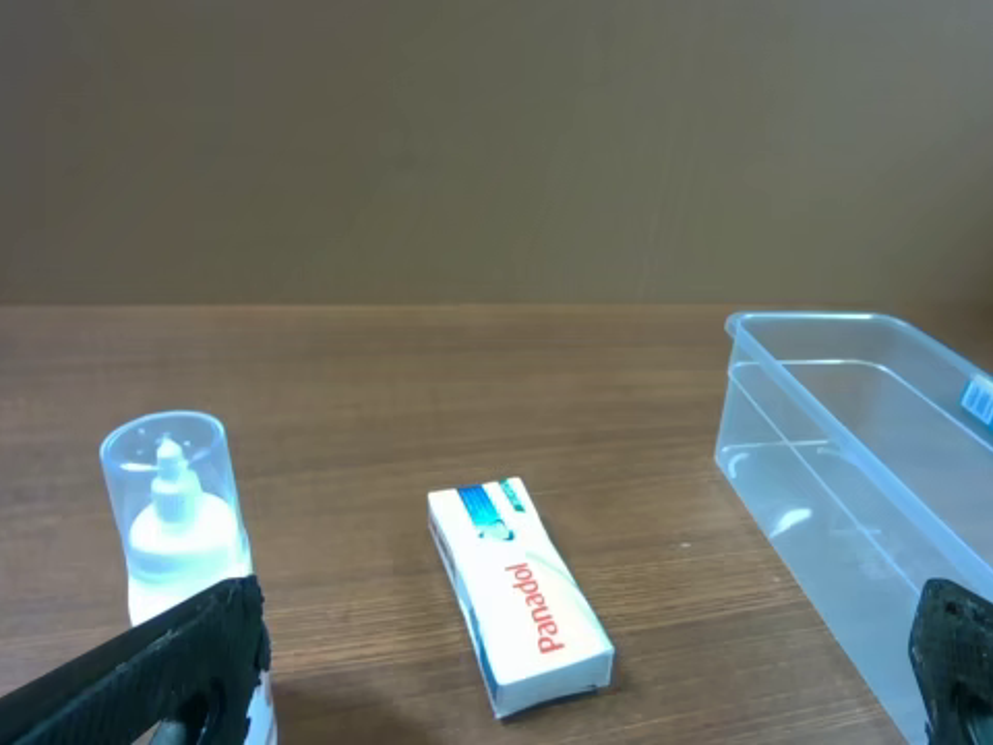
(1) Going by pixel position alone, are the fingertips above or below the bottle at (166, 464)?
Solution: Below
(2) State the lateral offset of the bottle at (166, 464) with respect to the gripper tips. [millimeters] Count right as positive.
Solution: -117
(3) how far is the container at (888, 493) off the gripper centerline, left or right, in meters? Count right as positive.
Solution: +0.122
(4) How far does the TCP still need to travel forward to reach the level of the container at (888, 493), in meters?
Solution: 0.155
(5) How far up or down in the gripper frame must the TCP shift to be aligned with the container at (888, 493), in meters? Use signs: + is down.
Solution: +0.093
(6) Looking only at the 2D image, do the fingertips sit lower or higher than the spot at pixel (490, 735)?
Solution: Higher
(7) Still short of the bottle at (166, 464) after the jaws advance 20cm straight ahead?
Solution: Nope
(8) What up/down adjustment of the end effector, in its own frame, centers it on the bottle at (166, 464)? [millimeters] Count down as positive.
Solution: +31
